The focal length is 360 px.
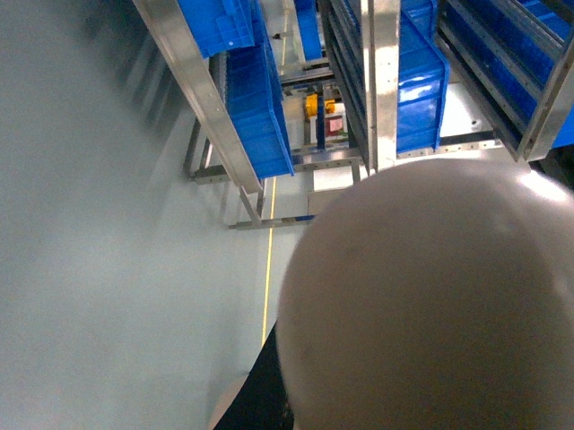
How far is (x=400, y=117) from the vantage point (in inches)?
47.85

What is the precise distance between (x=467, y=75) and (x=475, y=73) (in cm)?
5.1

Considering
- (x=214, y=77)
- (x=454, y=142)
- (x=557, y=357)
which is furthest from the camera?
(x=454, y=142)

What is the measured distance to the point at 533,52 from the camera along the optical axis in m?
1.206

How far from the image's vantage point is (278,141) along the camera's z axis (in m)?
1.338

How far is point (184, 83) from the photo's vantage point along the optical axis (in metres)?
1.082

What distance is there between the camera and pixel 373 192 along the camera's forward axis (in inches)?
3.29

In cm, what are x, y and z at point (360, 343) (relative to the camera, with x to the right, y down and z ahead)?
(1.3, 2.4, 7.1)

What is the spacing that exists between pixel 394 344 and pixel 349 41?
1.499 meters

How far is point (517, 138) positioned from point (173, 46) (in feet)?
4.017

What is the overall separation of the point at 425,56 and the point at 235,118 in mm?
648

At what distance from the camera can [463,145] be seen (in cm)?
145.5

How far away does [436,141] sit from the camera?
1.296 metres

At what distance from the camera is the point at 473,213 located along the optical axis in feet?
0.238

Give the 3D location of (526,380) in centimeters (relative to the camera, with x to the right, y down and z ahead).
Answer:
(4.0, 2.7, 6.2)

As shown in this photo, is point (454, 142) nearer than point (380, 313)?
No

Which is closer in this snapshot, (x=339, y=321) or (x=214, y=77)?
(x=339, y=321)

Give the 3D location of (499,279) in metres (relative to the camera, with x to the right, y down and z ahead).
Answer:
(0.037, 0.011, 0.066)

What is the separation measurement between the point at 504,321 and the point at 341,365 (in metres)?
0.031

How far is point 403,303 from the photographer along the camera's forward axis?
0.069 m

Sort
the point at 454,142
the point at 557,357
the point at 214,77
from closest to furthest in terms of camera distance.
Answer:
the point at 557,357, the point at 214,77, the point at 454,142

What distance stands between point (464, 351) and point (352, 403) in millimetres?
23
